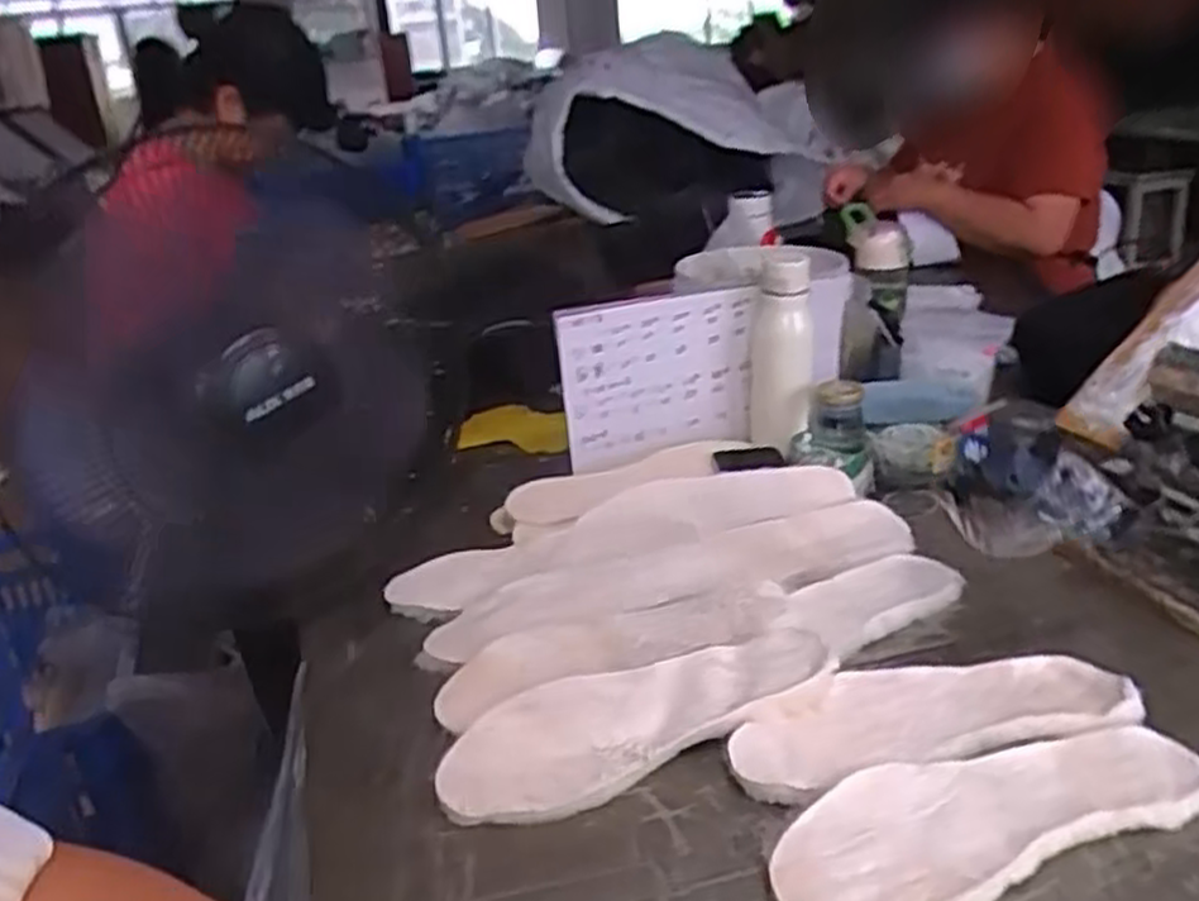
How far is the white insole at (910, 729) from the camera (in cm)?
65.6
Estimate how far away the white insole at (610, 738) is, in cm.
65.1
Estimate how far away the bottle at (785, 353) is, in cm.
101.4
